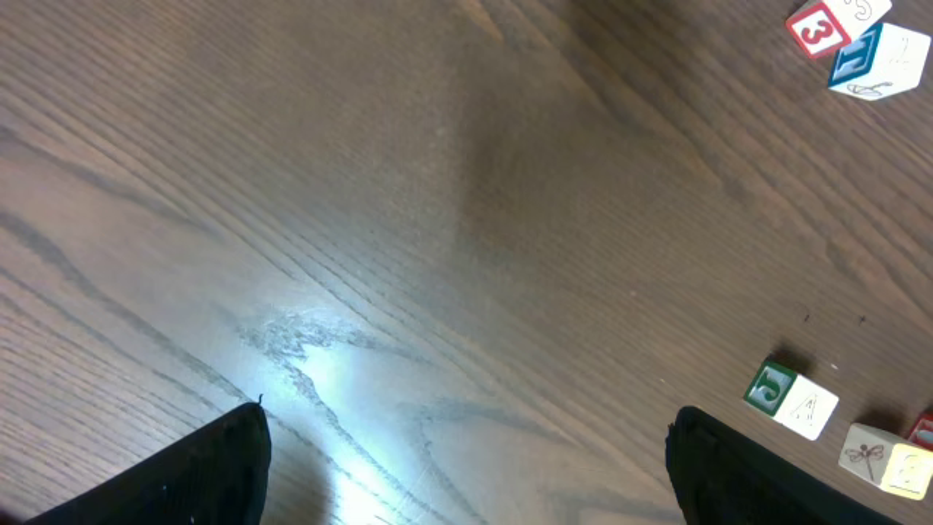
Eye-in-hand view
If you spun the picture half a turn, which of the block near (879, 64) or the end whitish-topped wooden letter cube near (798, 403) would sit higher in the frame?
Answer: The end whitish-topped wooden letter cube
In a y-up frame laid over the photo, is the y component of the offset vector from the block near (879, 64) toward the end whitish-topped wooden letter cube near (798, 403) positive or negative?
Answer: Negative
